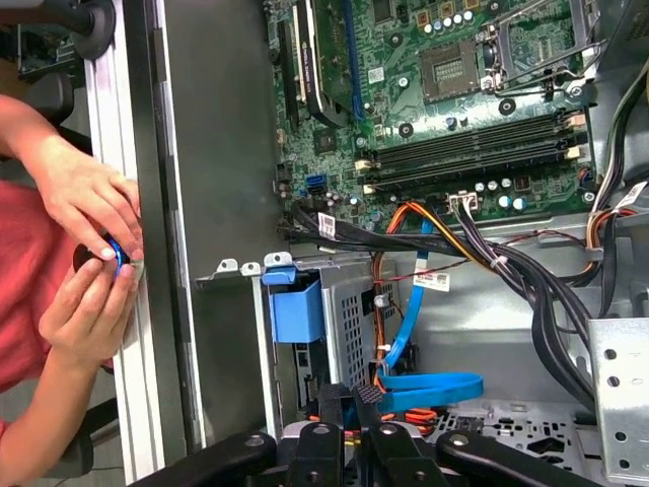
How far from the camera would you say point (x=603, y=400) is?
Approximately 148 millimeters.
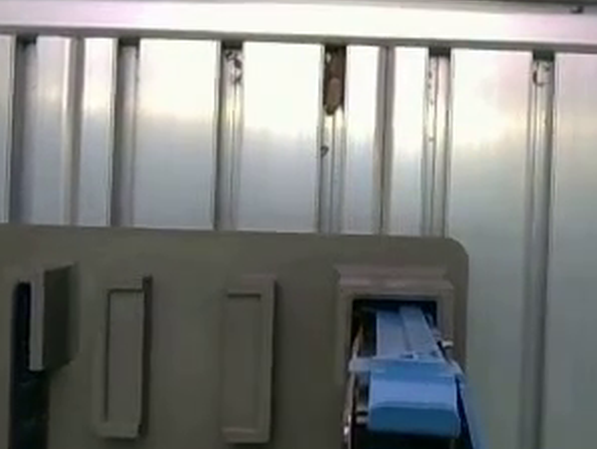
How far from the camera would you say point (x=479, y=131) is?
Approximately 301 millimeters.
